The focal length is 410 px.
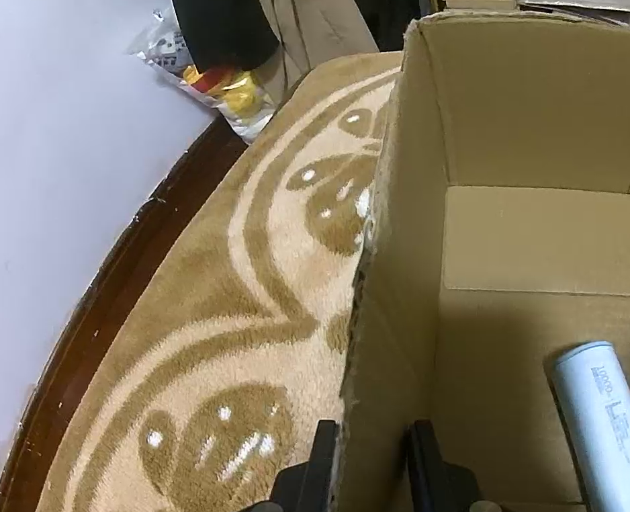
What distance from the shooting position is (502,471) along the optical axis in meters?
0.136

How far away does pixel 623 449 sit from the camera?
0.106 m

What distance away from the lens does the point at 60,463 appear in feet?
0.820

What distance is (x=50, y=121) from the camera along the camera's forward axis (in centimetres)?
76.6

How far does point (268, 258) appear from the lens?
280mm

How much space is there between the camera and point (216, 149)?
3.796ft

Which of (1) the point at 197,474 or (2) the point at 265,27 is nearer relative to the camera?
(1) the point at 197,474

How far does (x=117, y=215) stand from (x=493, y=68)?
40.19 inches

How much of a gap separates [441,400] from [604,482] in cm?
7.8

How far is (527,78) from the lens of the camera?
153mm

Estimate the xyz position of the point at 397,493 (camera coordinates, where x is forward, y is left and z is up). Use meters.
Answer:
(0.098, -0.021, -0.064)

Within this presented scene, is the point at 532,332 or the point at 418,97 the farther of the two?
the point at 532,332

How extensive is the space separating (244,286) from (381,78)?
0.796ft

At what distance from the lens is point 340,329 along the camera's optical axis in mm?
225

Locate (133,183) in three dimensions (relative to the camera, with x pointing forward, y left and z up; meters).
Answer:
(1.007, 0.475, 0.202)

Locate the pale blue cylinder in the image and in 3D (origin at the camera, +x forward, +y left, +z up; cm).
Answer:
[612, 438], at (11.0, -10.7, -6.2)

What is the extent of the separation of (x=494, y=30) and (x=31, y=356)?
1.083 meters

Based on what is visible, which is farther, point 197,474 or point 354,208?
point 354,208
